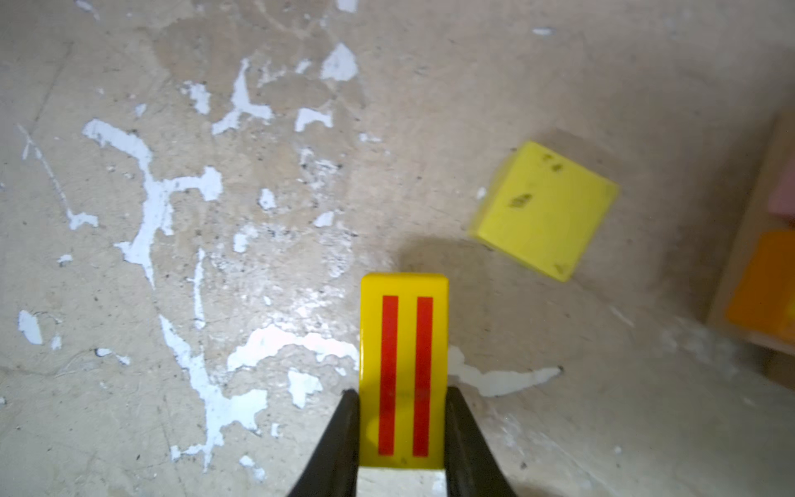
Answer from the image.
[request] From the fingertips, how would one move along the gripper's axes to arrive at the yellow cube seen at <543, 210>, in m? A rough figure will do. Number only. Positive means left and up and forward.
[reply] -0.04, +0.06, +0.02
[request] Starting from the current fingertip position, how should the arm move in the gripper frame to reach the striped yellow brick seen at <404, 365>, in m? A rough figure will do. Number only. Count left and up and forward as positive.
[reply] +0.00, +0.02, +0.00
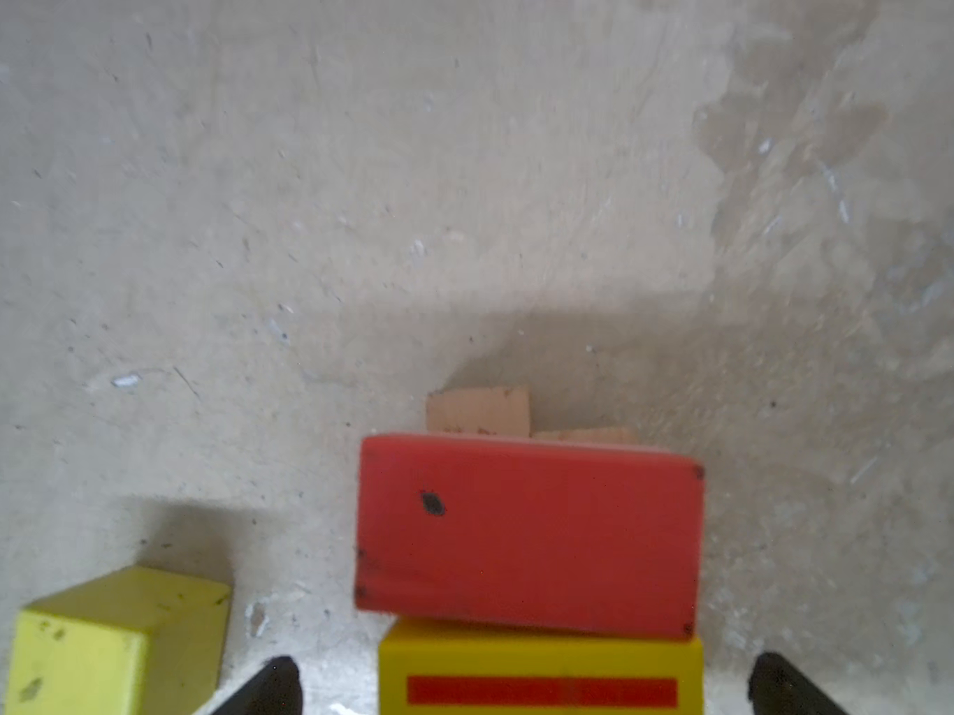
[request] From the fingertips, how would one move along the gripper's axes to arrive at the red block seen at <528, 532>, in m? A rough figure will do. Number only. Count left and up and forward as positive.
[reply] +0.00, +0.03, +0.00
